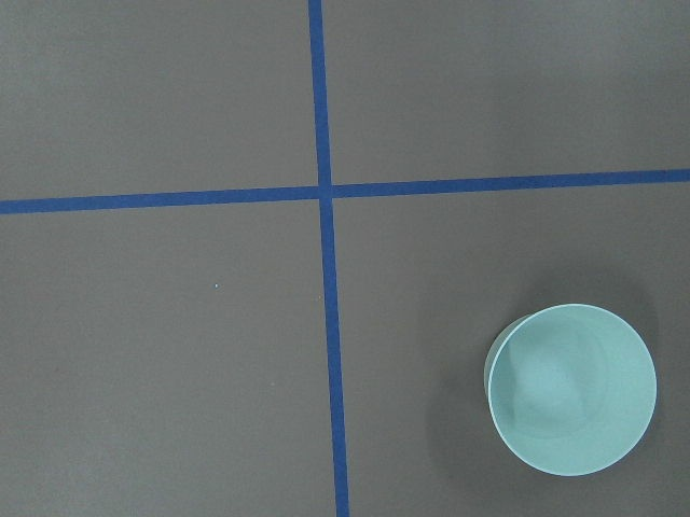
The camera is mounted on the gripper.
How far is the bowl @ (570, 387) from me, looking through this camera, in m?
0.390 meters
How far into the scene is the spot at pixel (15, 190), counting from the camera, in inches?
14.7 inches
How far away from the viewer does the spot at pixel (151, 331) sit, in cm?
37.9 centimeters
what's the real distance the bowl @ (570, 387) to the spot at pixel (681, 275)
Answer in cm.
12.6 centimeters
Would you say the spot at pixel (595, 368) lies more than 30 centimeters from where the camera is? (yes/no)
Yes
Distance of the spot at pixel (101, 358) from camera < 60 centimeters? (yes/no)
Yes
